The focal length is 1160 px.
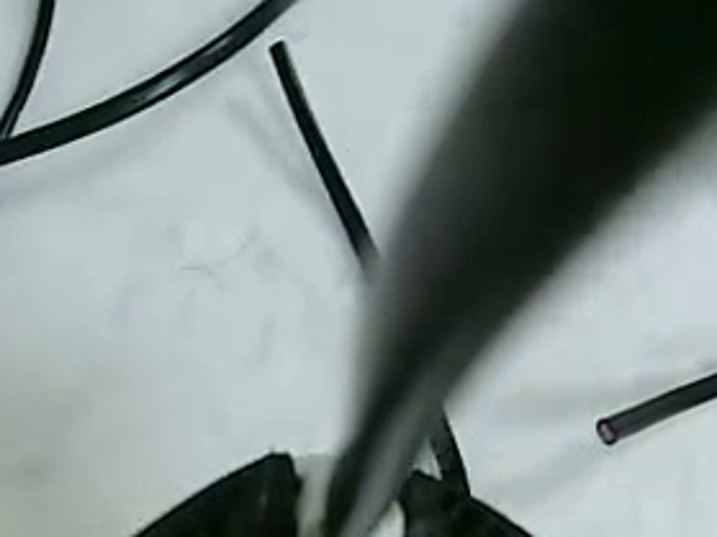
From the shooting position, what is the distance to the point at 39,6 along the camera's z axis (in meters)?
0.292

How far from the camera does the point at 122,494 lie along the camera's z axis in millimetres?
234

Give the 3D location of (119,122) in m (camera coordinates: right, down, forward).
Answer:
(-0.055, -0.034, 0.274)

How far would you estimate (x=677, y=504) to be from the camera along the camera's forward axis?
0.809 ft

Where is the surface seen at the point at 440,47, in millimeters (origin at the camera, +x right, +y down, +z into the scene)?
(21, -56, 303)

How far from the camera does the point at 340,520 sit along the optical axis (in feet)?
0.387

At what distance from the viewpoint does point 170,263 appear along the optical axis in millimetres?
260

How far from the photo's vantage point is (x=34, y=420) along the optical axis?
239 millimetres

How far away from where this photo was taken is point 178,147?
0.906 ft

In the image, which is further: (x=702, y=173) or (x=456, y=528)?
(x=702, y=173)

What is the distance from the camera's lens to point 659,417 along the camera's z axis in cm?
24.2

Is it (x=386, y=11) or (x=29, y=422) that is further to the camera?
(x=386, y=11)

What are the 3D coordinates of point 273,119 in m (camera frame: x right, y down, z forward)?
(-0.020, -0.036, 0.283)

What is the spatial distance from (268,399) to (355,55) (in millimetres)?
97

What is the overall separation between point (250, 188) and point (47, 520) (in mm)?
88

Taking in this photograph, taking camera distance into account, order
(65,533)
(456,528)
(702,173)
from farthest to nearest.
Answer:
(702,173) → (65,533) → (456,528)

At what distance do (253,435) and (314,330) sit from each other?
0.092 ft

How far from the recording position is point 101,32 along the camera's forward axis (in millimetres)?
291

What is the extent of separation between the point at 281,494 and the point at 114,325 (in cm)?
13.1

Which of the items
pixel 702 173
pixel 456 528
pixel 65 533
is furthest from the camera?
pixel 702 173

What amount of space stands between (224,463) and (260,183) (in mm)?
69

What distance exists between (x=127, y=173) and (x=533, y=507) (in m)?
0.119
